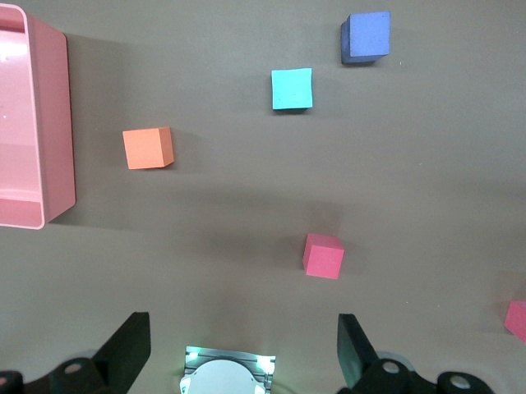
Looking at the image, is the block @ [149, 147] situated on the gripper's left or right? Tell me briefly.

The block @ [149, 147]? left.

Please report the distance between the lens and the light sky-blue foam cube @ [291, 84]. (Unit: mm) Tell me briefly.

Looks like 487 mm.

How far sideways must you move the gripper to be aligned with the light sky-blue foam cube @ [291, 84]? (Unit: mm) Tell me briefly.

49 mm to the right.

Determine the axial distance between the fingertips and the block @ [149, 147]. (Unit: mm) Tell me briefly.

Around 359 mm forward.

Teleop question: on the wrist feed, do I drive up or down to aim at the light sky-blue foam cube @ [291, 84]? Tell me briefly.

Up in the wrist-cam view.

